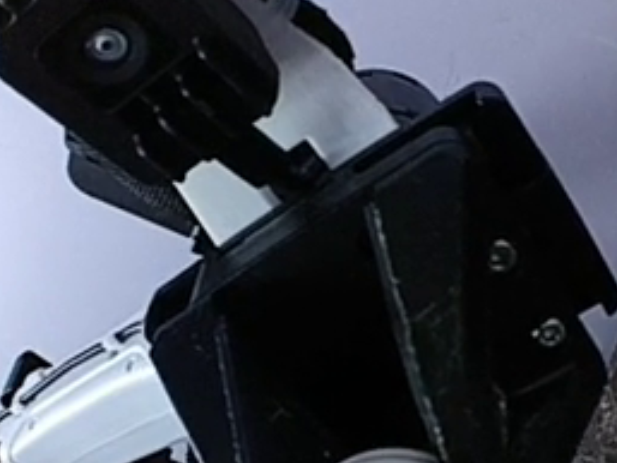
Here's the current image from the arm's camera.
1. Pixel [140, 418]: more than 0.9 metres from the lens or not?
nope
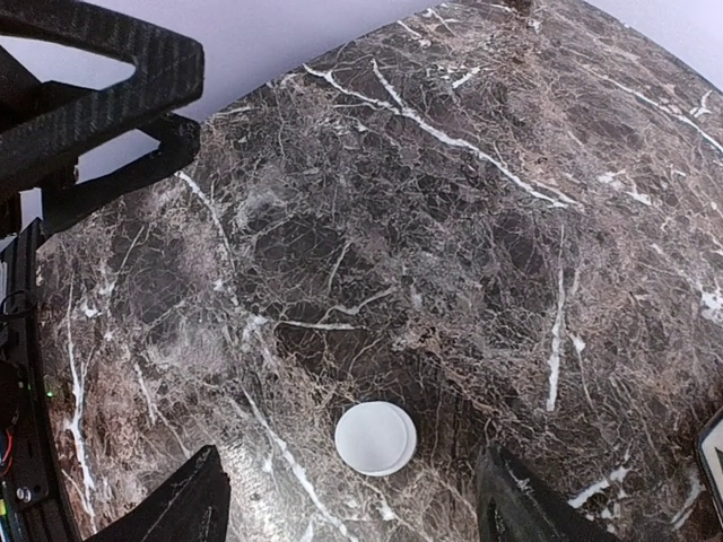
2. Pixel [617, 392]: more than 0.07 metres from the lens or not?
yep
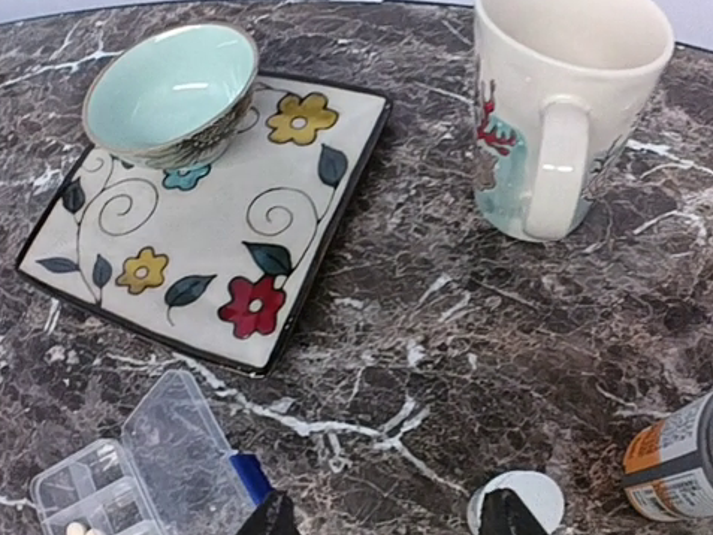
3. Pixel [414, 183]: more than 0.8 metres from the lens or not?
nope
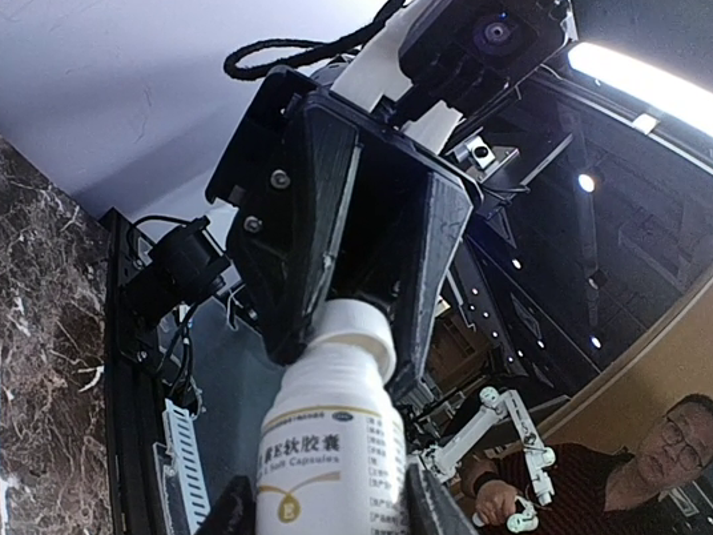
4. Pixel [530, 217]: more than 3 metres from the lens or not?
yep
